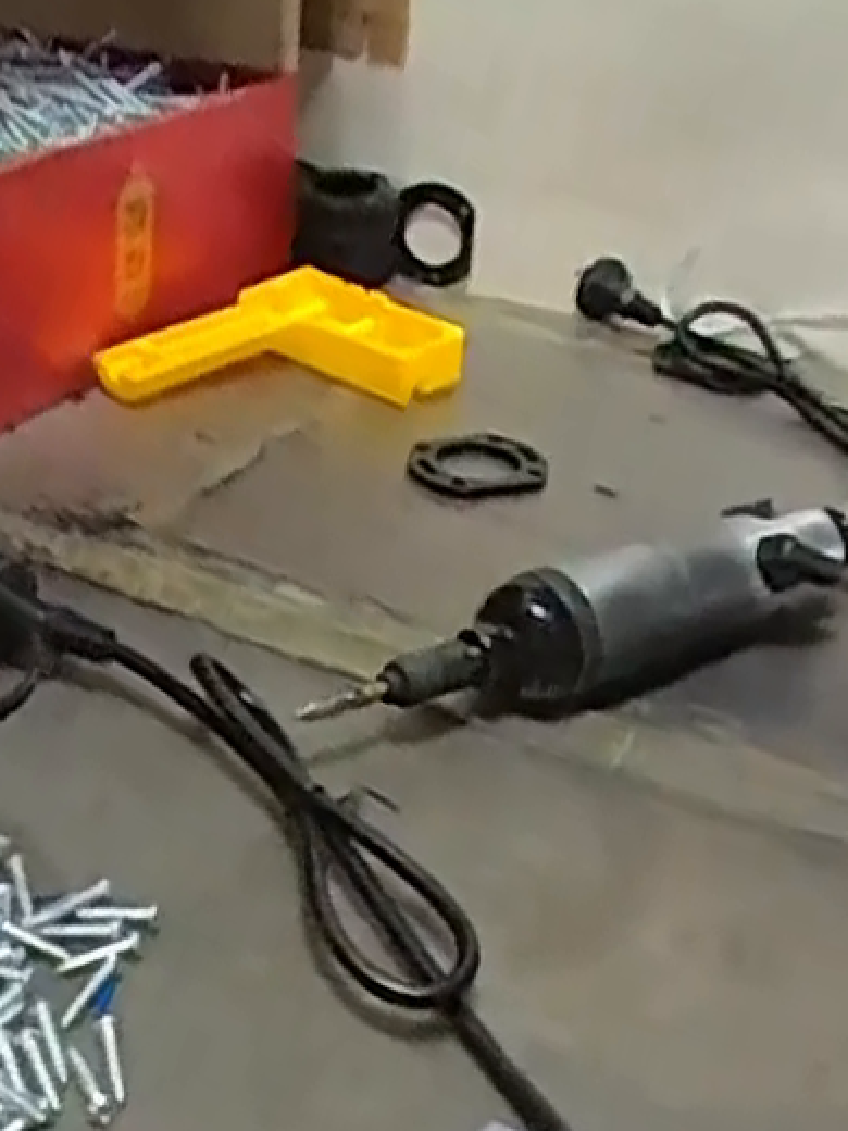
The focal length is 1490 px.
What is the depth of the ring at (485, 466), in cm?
63.1
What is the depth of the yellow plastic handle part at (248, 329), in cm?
72.5
